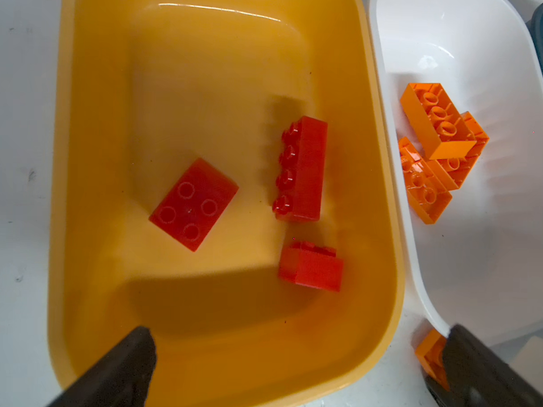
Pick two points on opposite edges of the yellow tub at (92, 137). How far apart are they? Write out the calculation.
True size ≈ 16.2 cm
Edges: (53, 174), (387, 174)
Size in the image = 387 - 53 = 334 px
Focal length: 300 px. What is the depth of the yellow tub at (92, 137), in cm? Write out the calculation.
Distance = focal length * true size / size in the image = 300 * 16.2 / 334 = 14.6 cm
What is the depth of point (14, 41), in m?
0.183
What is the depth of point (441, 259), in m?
0.255
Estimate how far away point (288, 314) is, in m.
0.202
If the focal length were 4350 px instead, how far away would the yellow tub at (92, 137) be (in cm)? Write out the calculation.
Distance = focal length * true size / size in the image = 4350 * 16.2 / 334 = 211.0 cm
